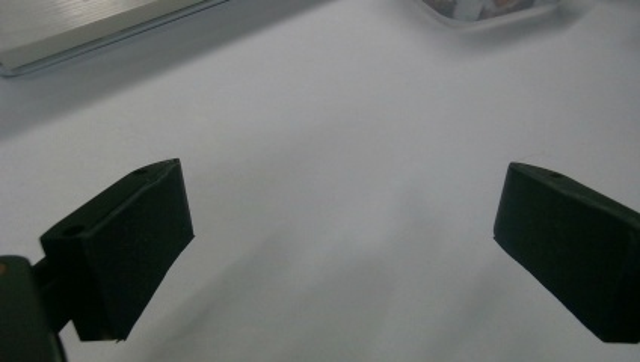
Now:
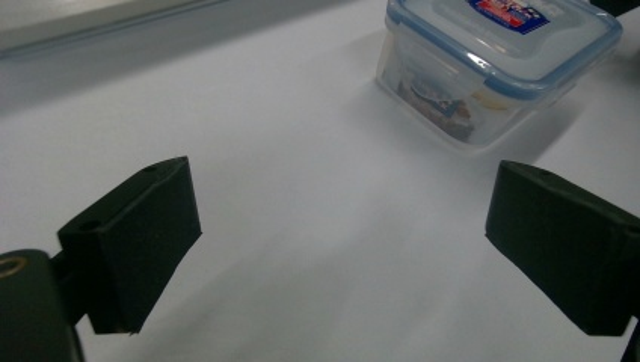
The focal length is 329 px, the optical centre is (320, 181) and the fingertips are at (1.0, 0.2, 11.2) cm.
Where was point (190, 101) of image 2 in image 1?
[200, 105]
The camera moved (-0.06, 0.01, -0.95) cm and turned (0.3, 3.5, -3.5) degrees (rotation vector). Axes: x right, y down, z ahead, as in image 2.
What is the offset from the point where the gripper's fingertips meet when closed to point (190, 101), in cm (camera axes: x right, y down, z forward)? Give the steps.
Same point in image 1: (200, 105)
Lens distortion: small
Corrected for the turn = (200, 105) rotated by (-0.3, -3.5, 3.5) degrees = (182, 97)
Shift in x = 182 - 190 = -8 px, too small to triangulate
Depth by eye ≈ 17.2 cm
Right of the camera = (x - centre x) * depth / focal length = (190 - 320) * 17.2 / 329 = -6.8 cm
Down from the camera = (y - centre y) * depth / focal length = (101 - 181) * 17.2 / 329 = -4.2 cm
Offset = (right, down, depth) - fingertips = (-6.8, -4.2, 17.2) - (1.0, 0.2, 11.2) = (-7.8, -4.4, 6.0) cm
Is that point where the fingertips would close? no
